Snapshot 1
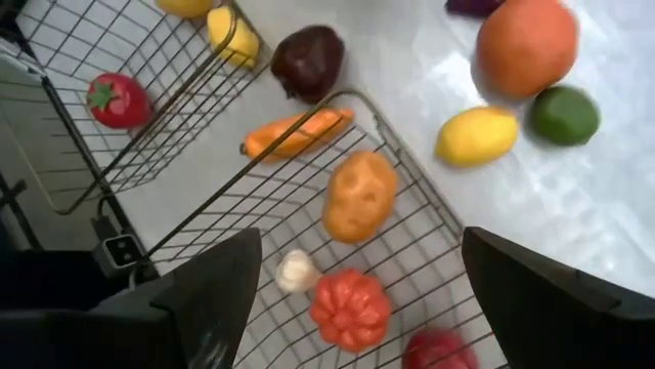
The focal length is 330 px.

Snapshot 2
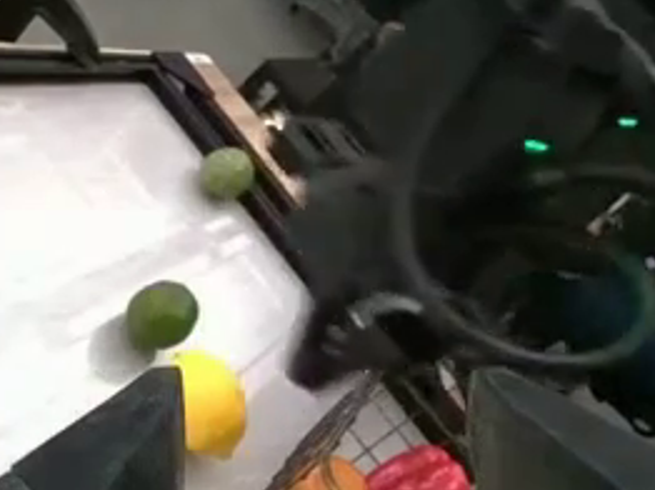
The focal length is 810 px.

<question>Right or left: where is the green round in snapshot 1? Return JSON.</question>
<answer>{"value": "right"}</answer>
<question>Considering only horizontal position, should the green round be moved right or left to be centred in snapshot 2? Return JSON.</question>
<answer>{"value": "right"}</answer>
